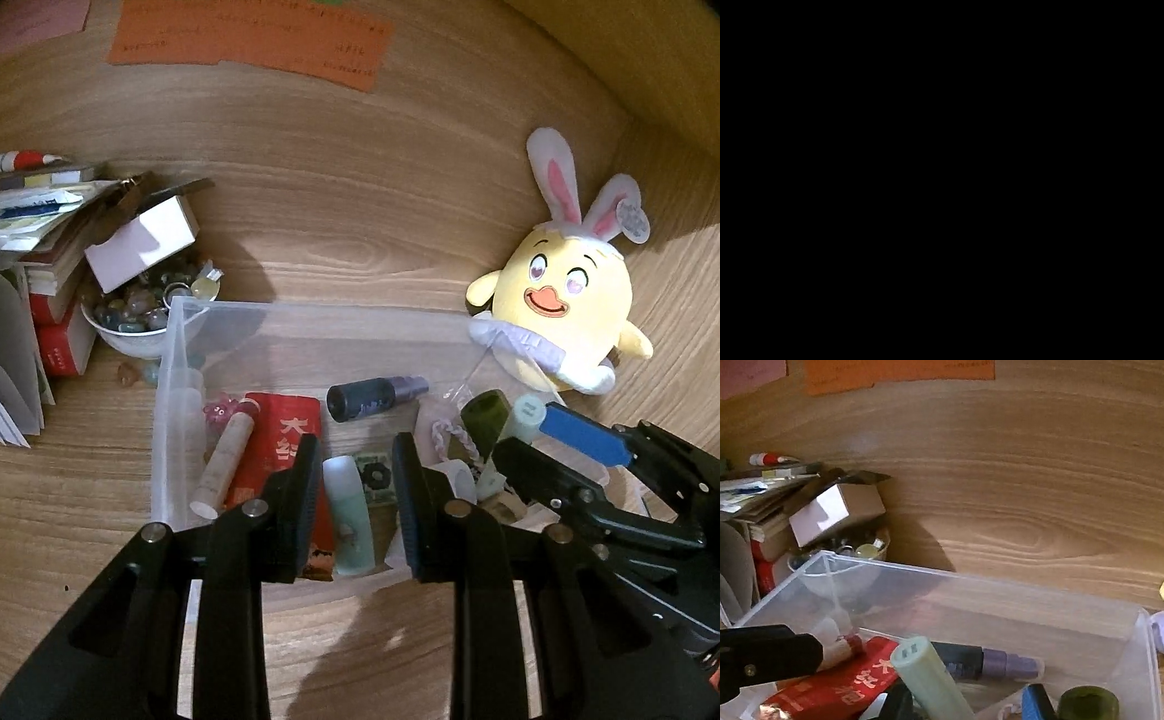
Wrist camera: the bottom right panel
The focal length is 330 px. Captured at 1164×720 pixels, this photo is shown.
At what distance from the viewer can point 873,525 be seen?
35.1cm

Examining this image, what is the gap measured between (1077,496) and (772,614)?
0.271 metres

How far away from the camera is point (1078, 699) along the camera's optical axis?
167 mm

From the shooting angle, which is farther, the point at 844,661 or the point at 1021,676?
the point at 844,661

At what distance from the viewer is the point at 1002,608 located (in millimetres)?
223

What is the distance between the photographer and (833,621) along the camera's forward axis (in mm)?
277

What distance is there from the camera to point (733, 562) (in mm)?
289

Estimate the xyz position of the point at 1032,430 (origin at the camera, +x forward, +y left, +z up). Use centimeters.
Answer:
(27.5, -7.7, 9.9)

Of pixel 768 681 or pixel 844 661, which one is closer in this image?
pixel 768 681

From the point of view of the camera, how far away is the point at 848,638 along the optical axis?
24.8cm

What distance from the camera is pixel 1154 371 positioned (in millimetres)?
208

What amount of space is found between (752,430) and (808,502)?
0.193 m

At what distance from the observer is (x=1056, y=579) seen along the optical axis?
32.0 centimetres

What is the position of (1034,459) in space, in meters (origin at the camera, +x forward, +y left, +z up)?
(0.285, -0.081, 0.075)

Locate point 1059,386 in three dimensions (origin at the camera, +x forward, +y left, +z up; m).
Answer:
(0.250, -0.095, 0.137)

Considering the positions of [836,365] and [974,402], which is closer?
[974,402]

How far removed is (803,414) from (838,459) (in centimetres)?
7.6

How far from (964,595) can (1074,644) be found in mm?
87

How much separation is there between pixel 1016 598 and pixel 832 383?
0.292 m

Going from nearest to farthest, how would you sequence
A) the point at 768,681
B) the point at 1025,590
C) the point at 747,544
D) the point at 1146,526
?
the point at 768,681, the point at 1025,590, the point at 1146,526, the point at 747,544

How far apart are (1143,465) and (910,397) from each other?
22.1 cm

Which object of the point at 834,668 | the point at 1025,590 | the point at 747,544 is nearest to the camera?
the point at 1025,590

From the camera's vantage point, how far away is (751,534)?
0.303 metres
